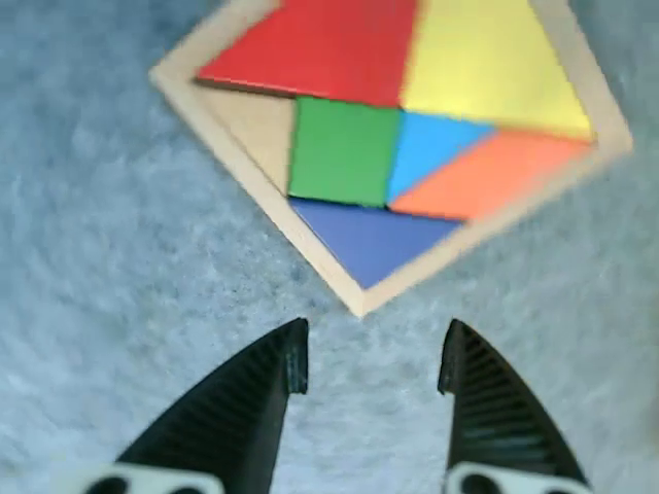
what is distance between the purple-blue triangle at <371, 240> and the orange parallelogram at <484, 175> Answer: roughly 4.8 centimetres
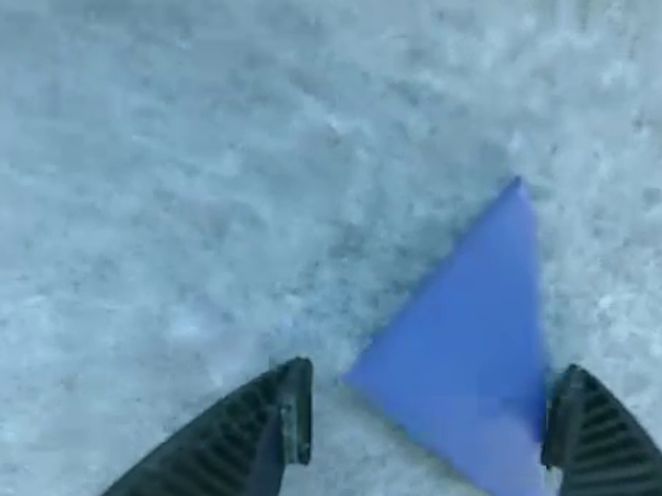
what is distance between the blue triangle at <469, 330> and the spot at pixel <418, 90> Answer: roughly 4.3 centimetres
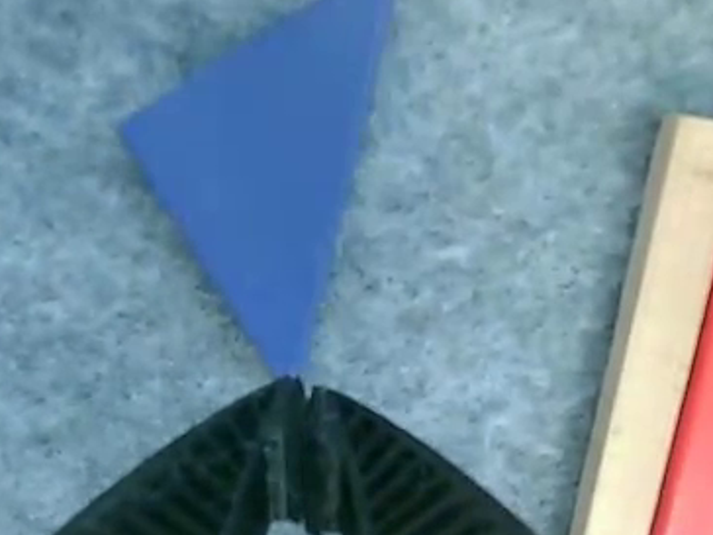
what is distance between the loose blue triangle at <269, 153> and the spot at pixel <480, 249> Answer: roughly 3.6 centimetres
